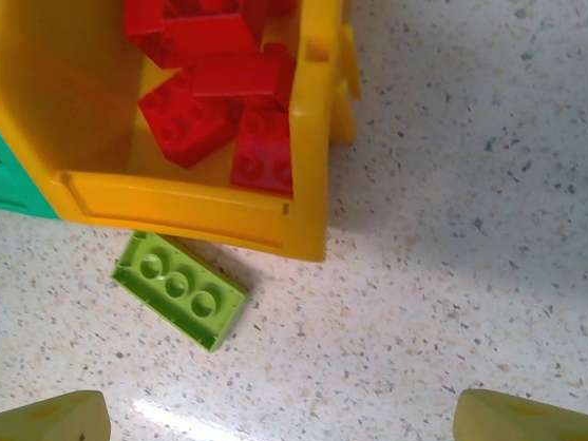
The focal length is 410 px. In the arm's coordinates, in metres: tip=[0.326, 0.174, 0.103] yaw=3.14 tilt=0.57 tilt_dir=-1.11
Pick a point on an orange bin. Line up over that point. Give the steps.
Orange bin: pixel (198, 211)
Where the gripper would land: (337, 345)
Error right in the image: about -0.045 m
Error up in the image: about 0.056 m
Image right, in the arm's axes = (cos(yaw), sin(yaw)) = (cos(3.14), sin(3.14)) = (-1.000, 0.002)
Image up, in the arm's axes = (-sin(yaw), cos(yaw)) = (-0.002, -1.000)
Move = error right * image right + error up * image up = -0.045 * (-1.000, 0.002) + 0.056 * (-0.002, -1.000) = (0.045, -0.056) m
Target = tip + move = (0.326, 0.174) + (0.045, -0.056) = (0.371, 0.118) m
Length of the move = sqrt(0.045^2 + (-0.056)^2) = 0.072 m
Lined up to begin with (within 0.02 m)? 0.072 >= 0.02, so no
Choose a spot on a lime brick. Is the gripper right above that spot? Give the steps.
Lime brick: pixel (179, 290)
Where the gripper would land: (337, 345)
Error right in the image: about -0.072 m
Error up in the image: about 0.025 m
Image right, in the arm's axes = (cos(yaw), sin(yaw)) = (cos(3.14), sin(3.14)) = (-1.000, 0.002)
Image up, in the arm's axes = (-sin(yaw), cos(yaw)) = (-0.002, -1.000)
Move = error right * image right + error up * image up = -0.072 * (-1.000, 0.002) + 0.025 * (-0.002, -1.000) = (0.072, -0.025) m
Target = tip + move = (0.326, 0.174) + (0.072, -0.025) = (0.398, 0.149) m
Length of the move = sqrt(0.072^2 + (-0.025)^2) = 0.076 m
Lined up (within 0.02 m)? 0.076 >= 0.02, so no
